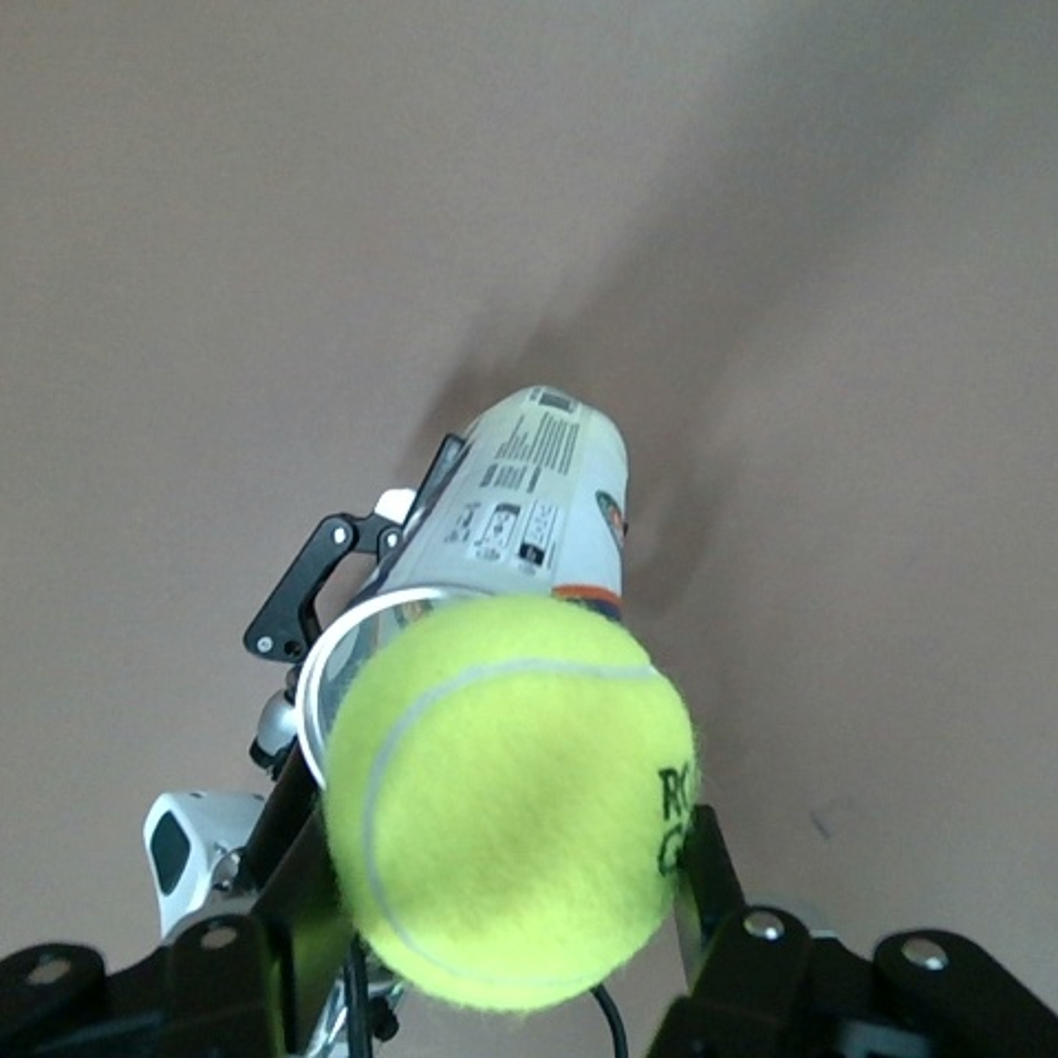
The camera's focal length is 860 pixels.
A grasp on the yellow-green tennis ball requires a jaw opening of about 5.6 cm.
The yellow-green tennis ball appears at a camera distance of 12.4 cm.
